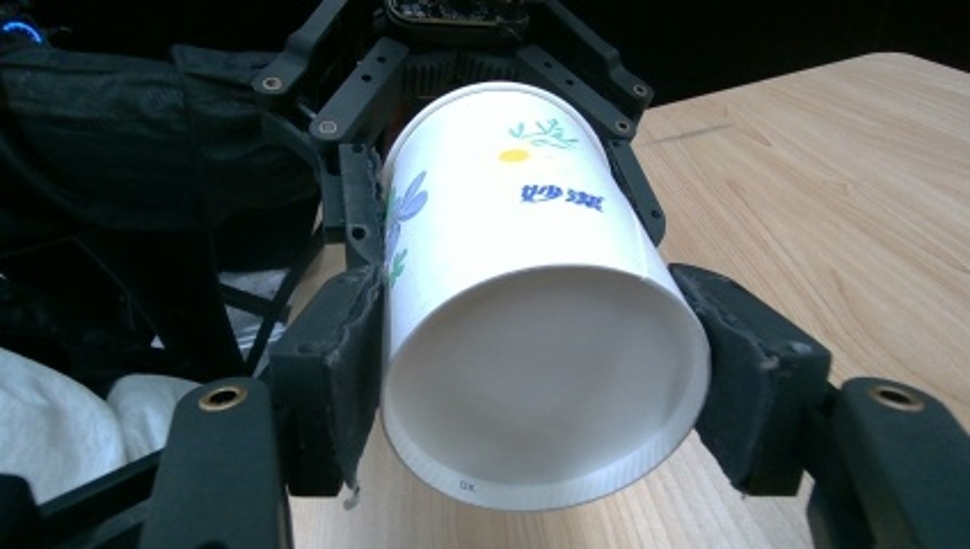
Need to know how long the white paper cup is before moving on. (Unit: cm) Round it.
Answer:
9 cm.
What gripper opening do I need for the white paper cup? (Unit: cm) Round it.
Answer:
4 cm.
